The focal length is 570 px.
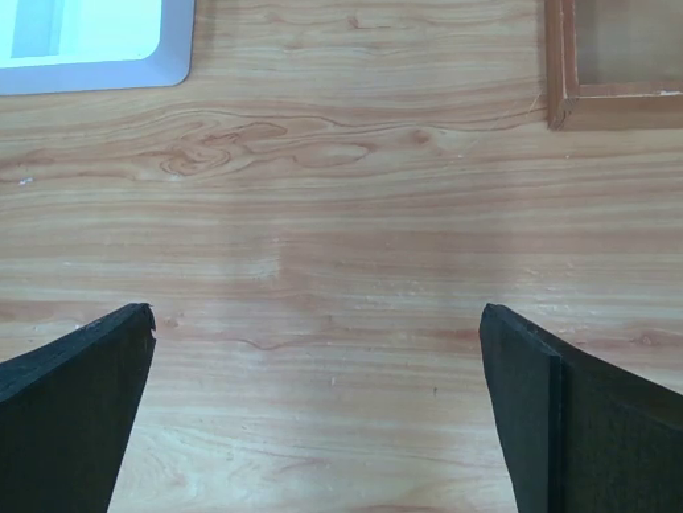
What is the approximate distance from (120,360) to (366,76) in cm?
25.1

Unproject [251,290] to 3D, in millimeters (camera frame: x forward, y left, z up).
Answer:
(331, 52, -19)

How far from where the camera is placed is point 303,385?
1.047 ft

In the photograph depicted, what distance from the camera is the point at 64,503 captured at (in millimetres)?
103

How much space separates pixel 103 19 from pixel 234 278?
19.9 centimetres

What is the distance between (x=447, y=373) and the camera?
0.304m

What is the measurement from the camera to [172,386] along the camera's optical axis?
1.095ft

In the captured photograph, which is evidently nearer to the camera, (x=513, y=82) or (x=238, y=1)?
(x=513, y=82)

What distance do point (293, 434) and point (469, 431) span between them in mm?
95

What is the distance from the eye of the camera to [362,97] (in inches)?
13.08

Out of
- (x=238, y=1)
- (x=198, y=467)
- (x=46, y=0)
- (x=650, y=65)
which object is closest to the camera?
(x=650, y=65)

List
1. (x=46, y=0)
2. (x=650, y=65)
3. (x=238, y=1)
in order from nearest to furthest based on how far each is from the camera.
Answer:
1. (x=650, y=65)
2. (x=238, y=1)
3. (x=46, y=0)

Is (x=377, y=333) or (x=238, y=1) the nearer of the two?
(x=377, y=333)

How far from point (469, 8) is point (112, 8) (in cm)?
23.1

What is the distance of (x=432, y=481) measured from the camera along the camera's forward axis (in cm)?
30.0

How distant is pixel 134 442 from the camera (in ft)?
1.098

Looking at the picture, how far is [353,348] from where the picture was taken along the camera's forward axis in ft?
1.037

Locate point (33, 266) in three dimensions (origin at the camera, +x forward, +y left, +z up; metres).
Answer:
(0.361, 0.198, -0.006)

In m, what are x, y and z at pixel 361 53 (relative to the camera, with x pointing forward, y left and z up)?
(0.335, -0.012, 0.121)

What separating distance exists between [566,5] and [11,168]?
0.350m

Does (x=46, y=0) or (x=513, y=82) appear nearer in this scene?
(x=513, y=82)

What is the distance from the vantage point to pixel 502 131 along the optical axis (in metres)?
0.314

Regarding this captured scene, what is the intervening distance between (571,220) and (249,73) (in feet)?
0.682
